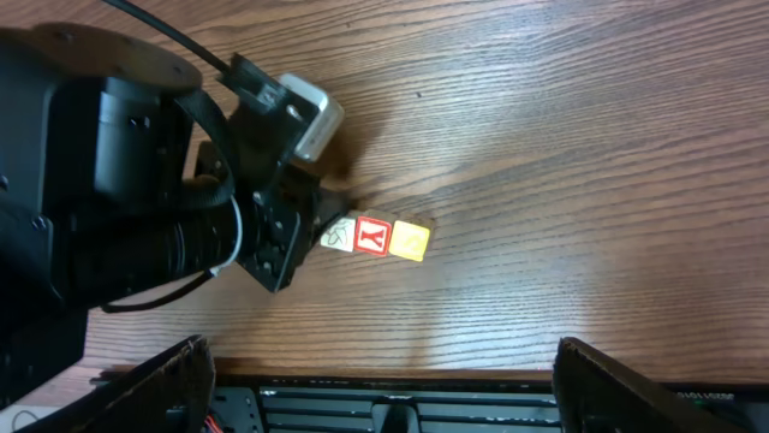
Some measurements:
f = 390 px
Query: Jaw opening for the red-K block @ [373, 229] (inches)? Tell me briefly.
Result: roughly 1.1 in
